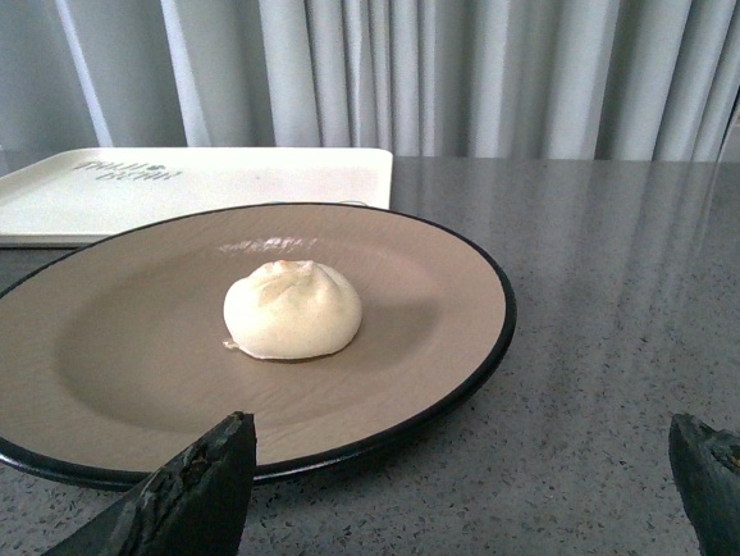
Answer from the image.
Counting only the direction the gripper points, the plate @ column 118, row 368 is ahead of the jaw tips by 10.2 centimeters.
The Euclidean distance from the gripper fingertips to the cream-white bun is 12.2 centimeters.
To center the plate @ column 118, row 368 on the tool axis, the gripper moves 13.5 centimeters to the left and 6.1 centimeters down.
